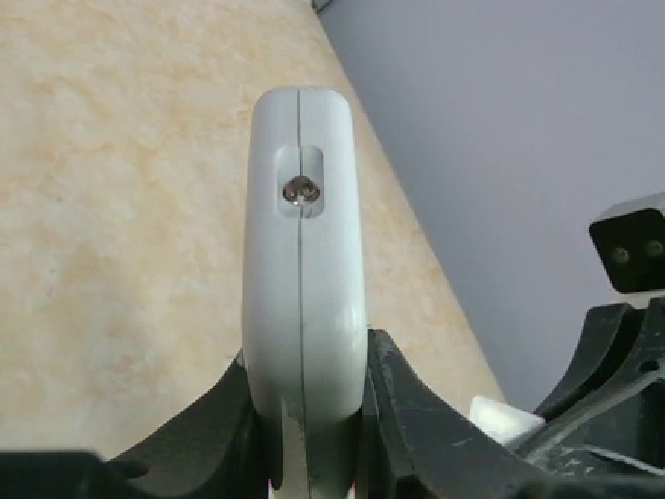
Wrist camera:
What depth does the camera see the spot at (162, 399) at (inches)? about 16.9 in
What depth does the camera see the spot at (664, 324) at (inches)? about 10.5 in
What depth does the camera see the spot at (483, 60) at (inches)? about 31.6 in
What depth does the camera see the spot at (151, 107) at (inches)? about 21.3 in
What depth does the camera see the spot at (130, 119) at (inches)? about 20.4 in
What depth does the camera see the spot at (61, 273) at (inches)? about 16.2 in
